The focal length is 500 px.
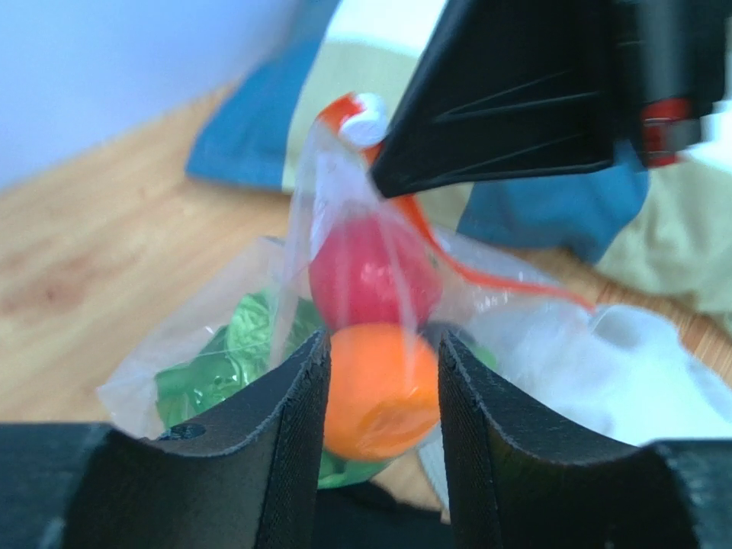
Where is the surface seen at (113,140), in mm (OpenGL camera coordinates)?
(-296, 157, -591)

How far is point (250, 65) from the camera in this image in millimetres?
687

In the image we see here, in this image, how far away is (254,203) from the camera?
0.56 m

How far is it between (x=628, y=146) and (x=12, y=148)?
587mm

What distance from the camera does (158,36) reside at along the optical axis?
0.56 meters

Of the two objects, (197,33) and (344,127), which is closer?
(344,127)

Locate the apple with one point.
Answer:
(367, 272)

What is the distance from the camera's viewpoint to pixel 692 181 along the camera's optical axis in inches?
18.06

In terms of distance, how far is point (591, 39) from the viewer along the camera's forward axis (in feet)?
0.40

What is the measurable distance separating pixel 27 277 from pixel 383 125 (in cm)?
45.7

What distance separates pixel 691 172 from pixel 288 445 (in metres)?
0.51

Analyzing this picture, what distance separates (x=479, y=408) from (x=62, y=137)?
60.6 centimetres

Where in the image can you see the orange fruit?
[383,389]

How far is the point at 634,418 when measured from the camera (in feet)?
0.94

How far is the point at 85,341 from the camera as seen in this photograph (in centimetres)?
44.7

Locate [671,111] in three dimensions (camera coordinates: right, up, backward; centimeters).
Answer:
(7.5, 4.0, -11.7)

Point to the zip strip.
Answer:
(492, 277)

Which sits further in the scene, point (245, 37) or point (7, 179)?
point (245, 37)

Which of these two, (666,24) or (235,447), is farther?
(666,24)

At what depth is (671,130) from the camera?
120 millimetres
